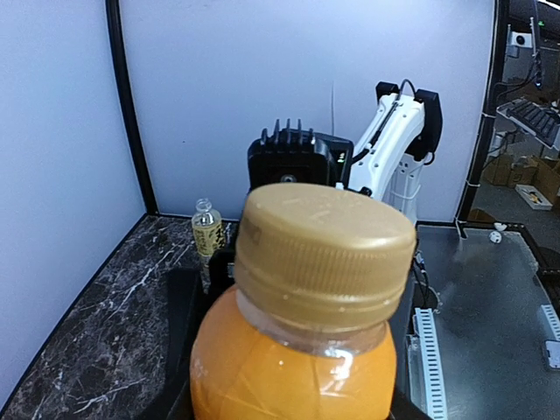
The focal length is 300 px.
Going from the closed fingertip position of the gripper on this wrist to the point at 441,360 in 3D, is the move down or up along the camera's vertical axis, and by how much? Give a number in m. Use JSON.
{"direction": "down", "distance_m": 0.235}

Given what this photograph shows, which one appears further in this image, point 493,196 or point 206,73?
point 493,196

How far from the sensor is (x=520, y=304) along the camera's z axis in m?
0.537

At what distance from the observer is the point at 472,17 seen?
0.514 meters

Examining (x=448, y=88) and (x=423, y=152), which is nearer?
(x=423, y=152)

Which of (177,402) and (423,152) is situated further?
(423,152)

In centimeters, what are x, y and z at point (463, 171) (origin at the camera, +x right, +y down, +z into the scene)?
(55.0, -11.3, 74.2)

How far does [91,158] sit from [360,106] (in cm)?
72.6

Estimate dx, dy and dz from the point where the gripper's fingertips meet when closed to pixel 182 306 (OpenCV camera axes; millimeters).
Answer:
(-50, -3, 57)

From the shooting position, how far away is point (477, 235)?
765 millimetres

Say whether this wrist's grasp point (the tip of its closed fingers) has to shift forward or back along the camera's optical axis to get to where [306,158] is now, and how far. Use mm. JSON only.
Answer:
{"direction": "forward", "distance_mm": 36}

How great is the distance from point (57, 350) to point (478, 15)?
1.262 metres

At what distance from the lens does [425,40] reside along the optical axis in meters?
0.583

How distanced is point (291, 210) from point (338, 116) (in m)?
0.745

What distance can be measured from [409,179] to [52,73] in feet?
2.609

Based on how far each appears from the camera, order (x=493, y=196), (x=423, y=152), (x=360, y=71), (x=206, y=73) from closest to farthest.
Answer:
1. (x=423, y=152)
2. (x=360, y=71)
3. (x=206, y=73)
4. (x=493, y=196)

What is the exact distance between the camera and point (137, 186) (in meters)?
0.939

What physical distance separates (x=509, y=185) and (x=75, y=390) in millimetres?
3749

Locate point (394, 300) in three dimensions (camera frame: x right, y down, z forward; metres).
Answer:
(0.026, 0.019, 0.058)

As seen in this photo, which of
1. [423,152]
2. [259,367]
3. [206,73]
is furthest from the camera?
[206,73]

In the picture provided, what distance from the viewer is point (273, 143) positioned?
12.7 centimetres

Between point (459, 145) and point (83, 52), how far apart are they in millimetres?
1042

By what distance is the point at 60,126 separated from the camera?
0.580m

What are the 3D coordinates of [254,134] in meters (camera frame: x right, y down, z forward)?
(-0.051, -0.212, 0.813)

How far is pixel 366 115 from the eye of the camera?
0.723 meters

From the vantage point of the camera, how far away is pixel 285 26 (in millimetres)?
638

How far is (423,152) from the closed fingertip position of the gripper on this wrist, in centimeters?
43.8
